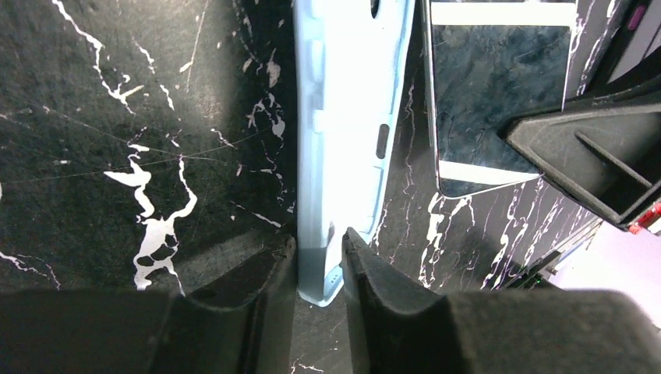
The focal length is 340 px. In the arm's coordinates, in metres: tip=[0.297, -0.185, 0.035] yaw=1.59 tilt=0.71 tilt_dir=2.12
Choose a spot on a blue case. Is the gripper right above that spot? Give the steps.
Blue case: at (351, 44)
Where the gripper would land: (294, 209)
Gap right in the picture ≈ 0.012 m
Gap up in the picture ≈ 0.076 m
Picture right, in the arm's axes = (cos(yaw), sin(yaw)) = (cos(1.59), sin(1.59)) = (-0.019, 1.000)
Picture up, in the arm's axes = (-sin(yaw), cos(yaw)) = (-1.000, -0.019)
Move = gap right × picture right + gap up × picture up = 0.012 × (-0.019, 1.000) + 0.076 × (-1.000, -0.019) = (-0.076, 0.011) m
Goal = tip + move = (0.297, -0.185) + (-0.076, 0.011) = (0.221, -0.174) m
Distance to move = √((-0.076)² + 0.011²) = 0.077 m
Lined up (within 0.02 m)? 0.077 ≥ 0.02, so no
